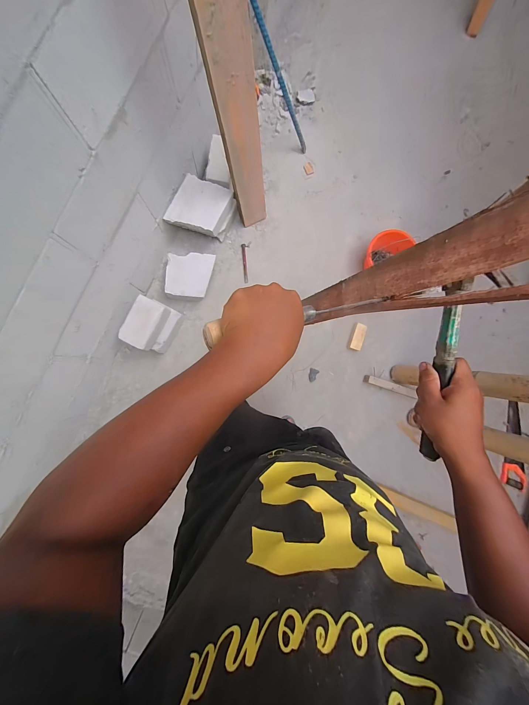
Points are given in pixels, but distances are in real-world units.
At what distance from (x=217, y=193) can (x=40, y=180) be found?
676mm

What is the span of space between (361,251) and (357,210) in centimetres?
22.9

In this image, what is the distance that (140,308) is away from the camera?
1059mm

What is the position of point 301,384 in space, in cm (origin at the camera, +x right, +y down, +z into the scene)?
(18.4, 15.9, 131.1)

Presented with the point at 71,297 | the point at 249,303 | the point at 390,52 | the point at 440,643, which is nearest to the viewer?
the point at 440,643

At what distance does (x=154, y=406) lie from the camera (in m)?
0.218

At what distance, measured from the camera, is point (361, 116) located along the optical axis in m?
1.359

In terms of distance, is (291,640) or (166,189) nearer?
(291,640)

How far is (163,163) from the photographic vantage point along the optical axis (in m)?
0.899

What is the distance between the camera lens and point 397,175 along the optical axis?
139.1cm

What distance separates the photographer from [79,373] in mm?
991

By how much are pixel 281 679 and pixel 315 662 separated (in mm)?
17

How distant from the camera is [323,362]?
133.3 cm

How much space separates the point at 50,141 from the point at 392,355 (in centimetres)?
138.0

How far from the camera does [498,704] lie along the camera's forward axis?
0.128 m

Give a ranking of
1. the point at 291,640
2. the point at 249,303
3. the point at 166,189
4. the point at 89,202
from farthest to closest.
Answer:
1. the point at 166,189
2. the point at 89,202
3. the point at 249,303
4. the point at 291,640

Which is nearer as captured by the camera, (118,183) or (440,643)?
(440,643)

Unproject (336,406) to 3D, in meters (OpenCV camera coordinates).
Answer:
(0.357, 0.269, 1.324)

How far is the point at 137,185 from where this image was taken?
837 millimetres

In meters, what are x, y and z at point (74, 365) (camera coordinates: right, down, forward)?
(-0.681, 0.048, 0.957)

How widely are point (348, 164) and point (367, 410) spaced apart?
1248 mm

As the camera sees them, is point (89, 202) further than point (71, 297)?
No

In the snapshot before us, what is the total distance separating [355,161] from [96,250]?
1.311 m
